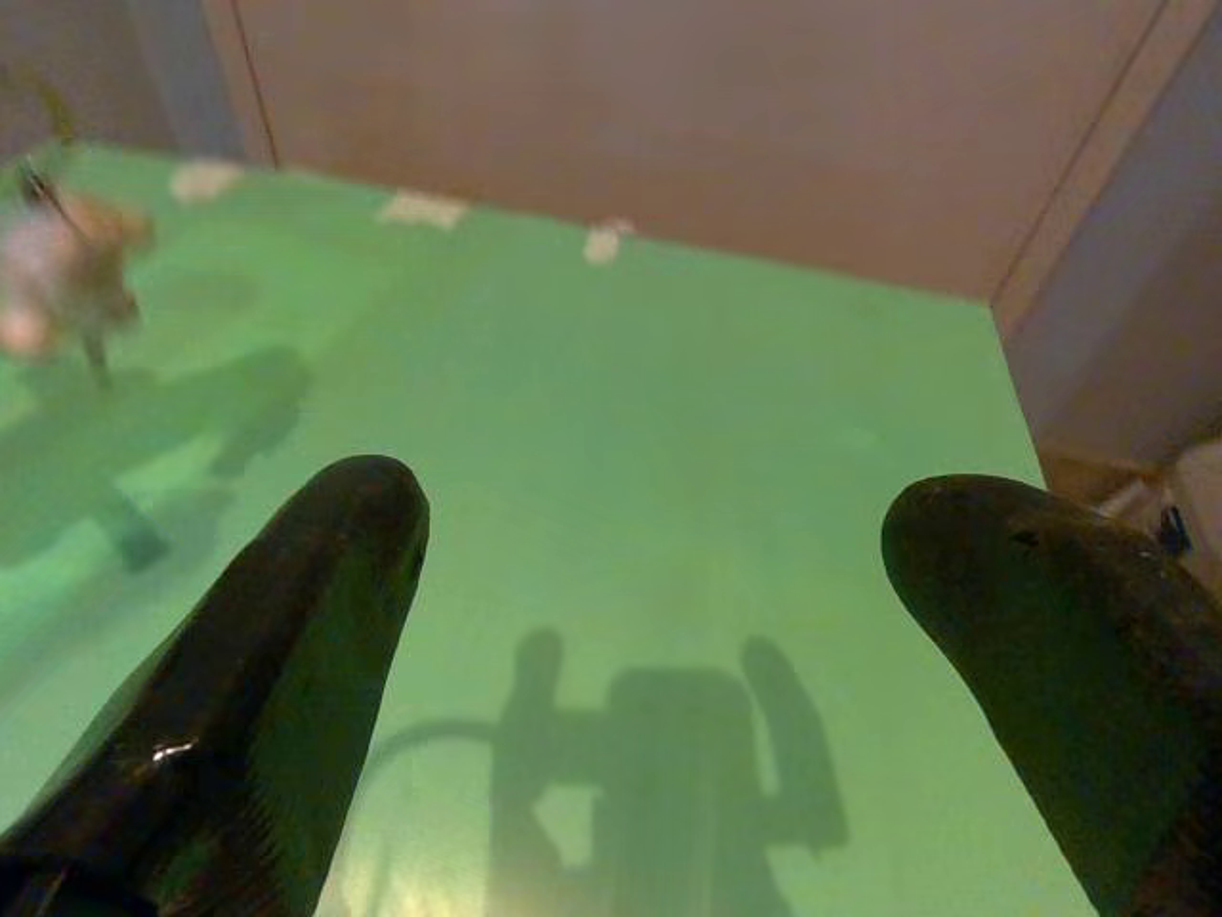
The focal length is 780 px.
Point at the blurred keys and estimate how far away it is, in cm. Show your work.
Position in the image: (58, 289)
Edges: (53, 352), (85, 195)
Span in pixels = √((85 − 53)² + (352 − 195)²) = 160 px
Physical span ≈ 5.4 cm
Depth = focal length × physical span ÷ span in pixels = 780 × 5.4 ÷ 160 = 26.3 cm
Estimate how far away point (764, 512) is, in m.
0.333
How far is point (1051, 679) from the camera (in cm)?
7.4
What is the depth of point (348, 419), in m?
0.347
